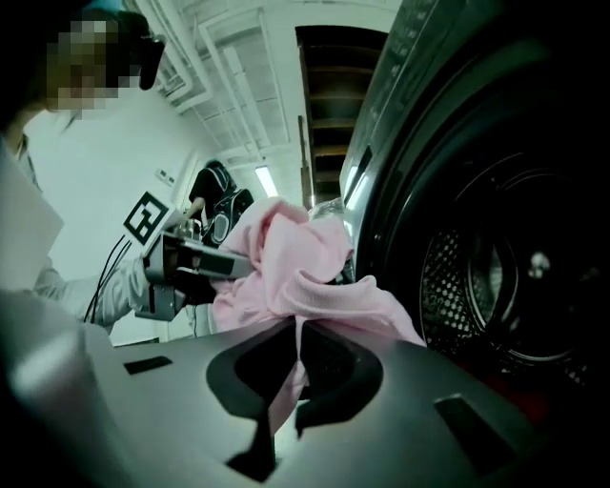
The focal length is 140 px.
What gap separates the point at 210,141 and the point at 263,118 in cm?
83.5

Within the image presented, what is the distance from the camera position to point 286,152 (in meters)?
1.898

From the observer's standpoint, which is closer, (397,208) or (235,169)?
(397,208)

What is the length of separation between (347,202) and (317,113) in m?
1.450

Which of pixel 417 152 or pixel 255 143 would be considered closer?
pixel 417 152

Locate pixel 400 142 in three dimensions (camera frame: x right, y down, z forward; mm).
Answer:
(120, -127, 133)

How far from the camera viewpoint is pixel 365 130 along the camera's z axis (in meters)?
0.204

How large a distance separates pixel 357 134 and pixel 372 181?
130mm

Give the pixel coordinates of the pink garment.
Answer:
[287,268]

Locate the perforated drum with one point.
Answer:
(496, 277)

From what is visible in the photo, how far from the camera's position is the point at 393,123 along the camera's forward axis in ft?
0.429

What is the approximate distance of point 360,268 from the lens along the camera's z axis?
0.880 feet

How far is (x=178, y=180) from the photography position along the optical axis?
1124 mm

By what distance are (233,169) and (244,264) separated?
247.7cm

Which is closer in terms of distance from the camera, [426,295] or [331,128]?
[426,295]

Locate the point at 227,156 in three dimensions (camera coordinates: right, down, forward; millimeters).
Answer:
(-1117, -1315, 1781)

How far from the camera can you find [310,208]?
1.939 m

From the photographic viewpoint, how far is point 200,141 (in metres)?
1.361

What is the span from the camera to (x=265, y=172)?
206.7 centimetres
